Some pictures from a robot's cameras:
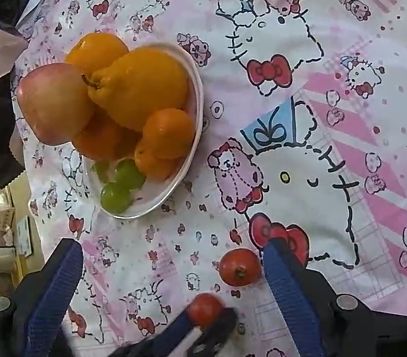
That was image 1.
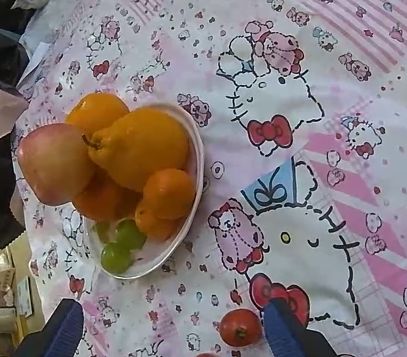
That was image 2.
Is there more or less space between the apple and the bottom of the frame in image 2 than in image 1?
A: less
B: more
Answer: A
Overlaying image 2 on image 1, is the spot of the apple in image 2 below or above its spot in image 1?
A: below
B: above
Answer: A
